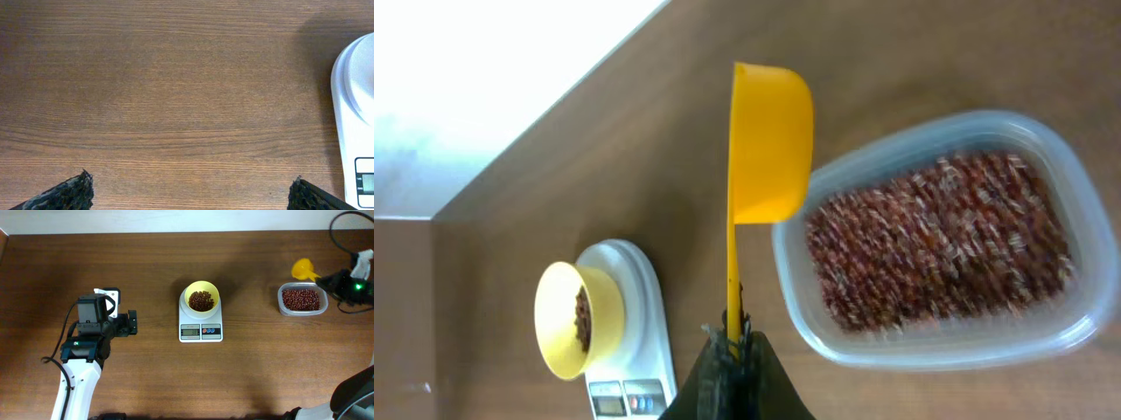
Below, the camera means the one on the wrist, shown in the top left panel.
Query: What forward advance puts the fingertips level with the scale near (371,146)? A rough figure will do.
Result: approximately 13 cm
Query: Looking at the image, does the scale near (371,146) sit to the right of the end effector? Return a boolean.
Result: true
